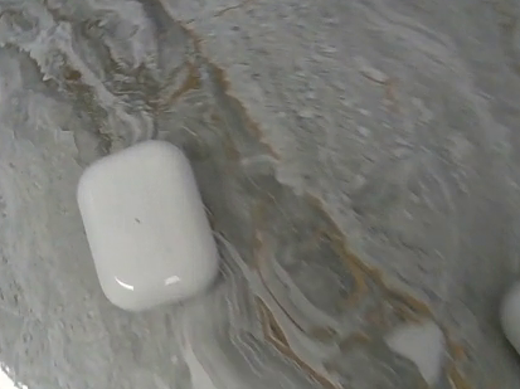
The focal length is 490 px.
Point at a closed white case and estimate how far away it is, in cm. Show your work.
Location: (146, 224)
Edges: (125, 149), (169, 304)
Size in the image = √((169 − 125)² + (304 − 149)²) = 161 px
True size ≈ 5.8 cm
Depth = focal length × true size ÷ size in the image = 490 × 5.8 ÷ 161 = 17.7 cm
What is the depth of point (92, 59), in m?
0.204
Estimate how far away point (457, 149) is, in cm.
18.0
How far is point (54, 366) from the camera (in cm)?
19.2
